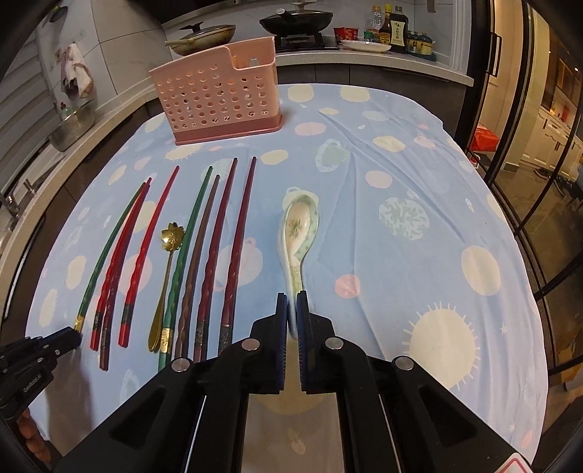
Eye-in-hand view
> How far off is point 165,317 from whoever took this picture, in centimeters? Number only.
15.4
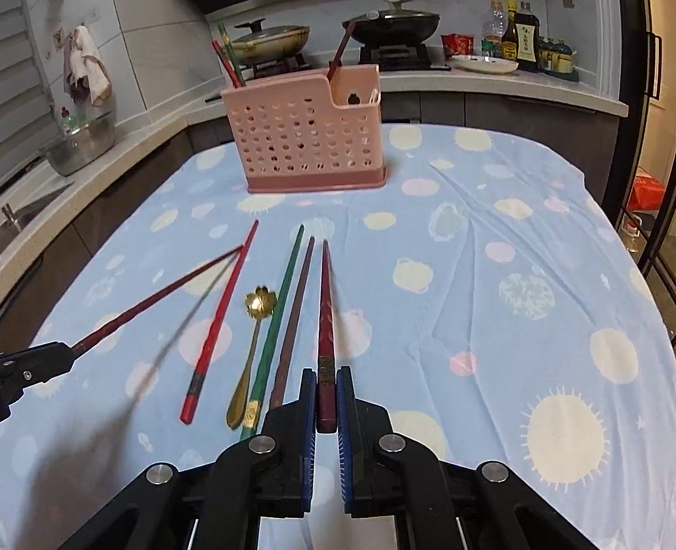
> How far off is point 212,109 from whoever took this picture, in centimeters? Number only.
83.5
